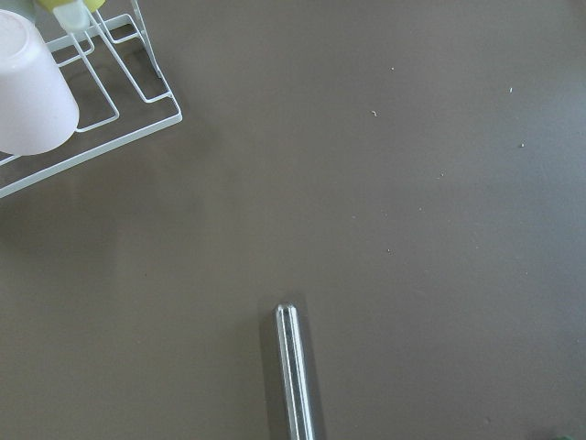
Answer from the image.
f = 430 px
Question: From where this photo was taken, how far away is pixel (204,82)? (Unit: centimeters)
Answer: 47 cm.

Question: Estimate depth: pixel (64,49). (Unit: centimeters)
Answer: 45 cm.

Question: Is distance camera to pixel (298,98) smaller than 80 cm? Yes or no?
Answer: Yes.

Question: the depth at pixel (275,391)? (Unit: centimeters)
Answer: 40 cm.

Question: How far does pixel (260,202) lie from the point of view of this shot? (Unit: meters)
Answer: 0.44 m.

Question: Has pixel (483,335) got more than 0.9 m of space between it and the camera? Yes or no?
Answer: No.

